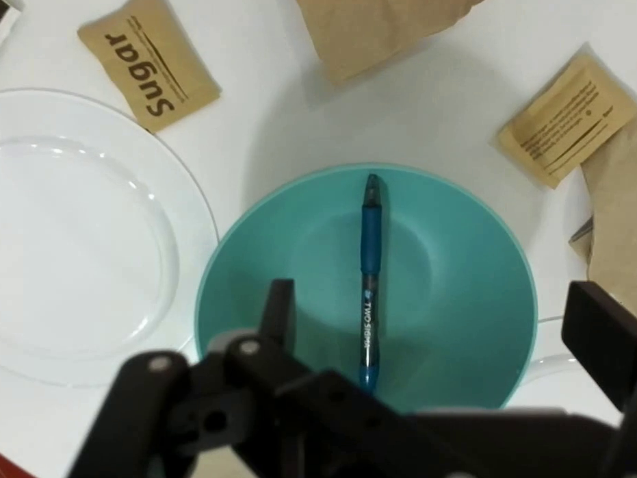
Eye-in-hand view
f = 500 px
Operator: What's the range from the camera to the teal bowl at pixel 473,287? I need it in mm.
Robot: 287 mm
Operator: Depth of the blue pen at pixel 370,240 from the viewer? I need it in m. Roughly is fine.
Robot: 0.28 m
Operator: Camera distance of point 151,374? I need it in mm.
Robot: 104 mm
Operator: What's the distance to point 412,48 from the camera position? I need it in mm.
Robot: 267 mm
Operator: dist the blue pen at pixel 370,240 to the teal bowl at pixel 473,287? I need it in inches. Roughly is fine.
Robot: 3 in
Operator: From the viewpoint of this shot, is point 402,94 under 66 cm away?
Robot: Yes
